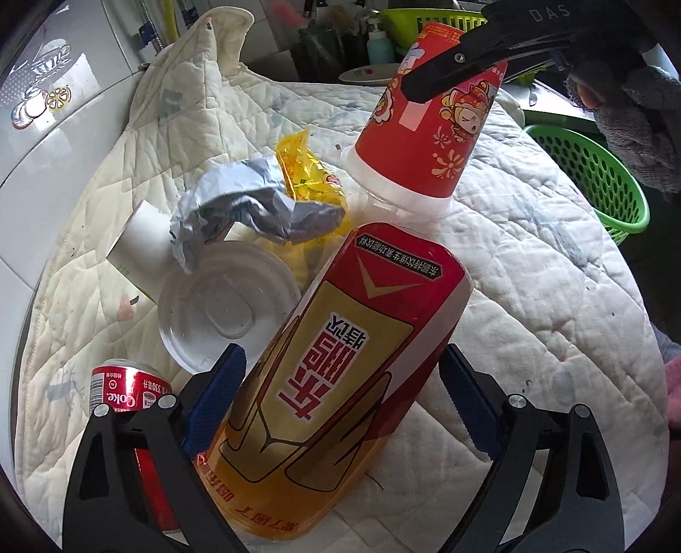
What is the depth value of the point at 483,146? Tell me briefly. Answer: I'd estimate 23.7 cm.
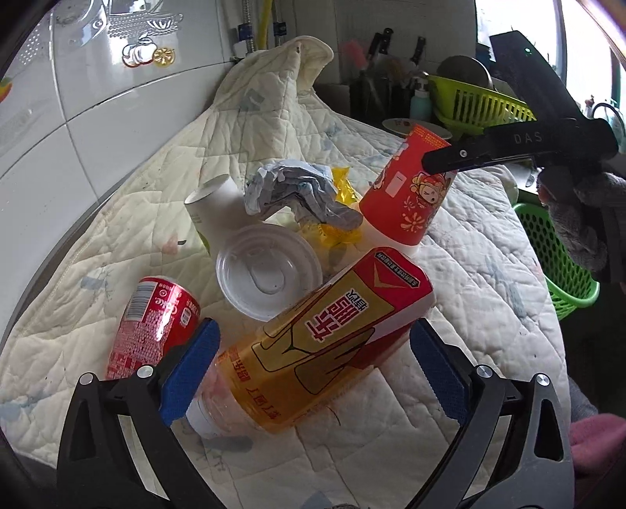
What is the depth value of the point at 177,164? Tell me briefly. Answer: I'd estimate 27.0 cm.
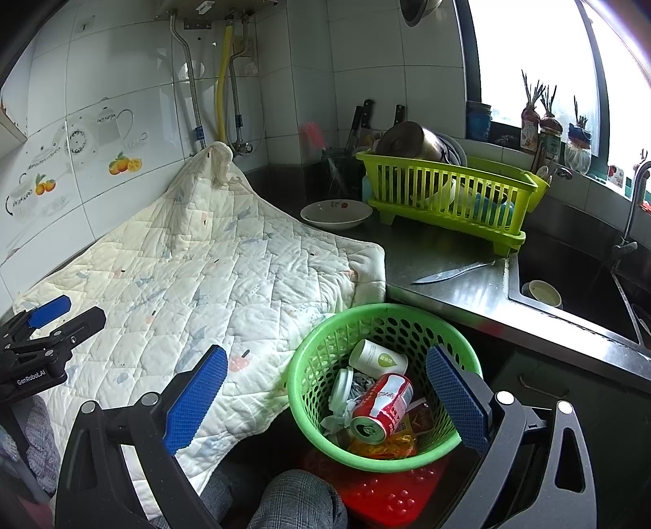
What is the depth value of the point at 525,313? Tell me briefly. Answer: I'd estimate 31.6 cm.
